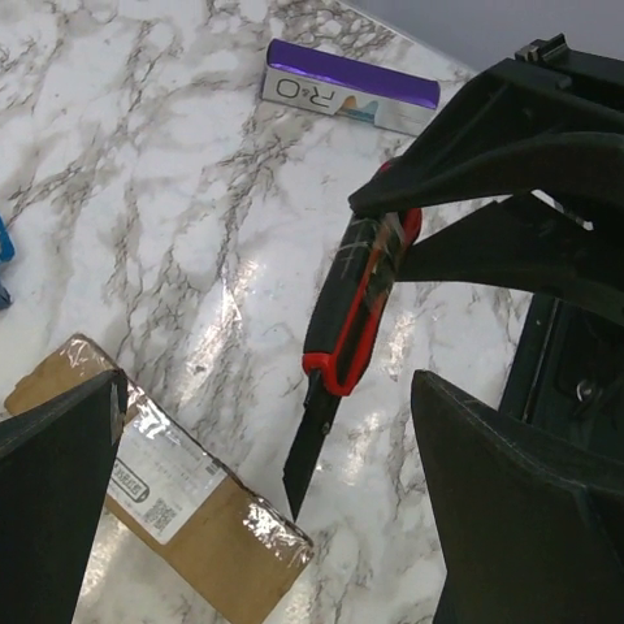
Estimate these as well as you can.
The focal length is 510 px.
if the hand moves 12 cm straight ahead, does it still fall short of the express box at pixel (174, 488)
no
How far sideways must you move the gripper to be aligned with the express box at pixel (174, 488) (cm)? Use signs: + is right.
-7.2
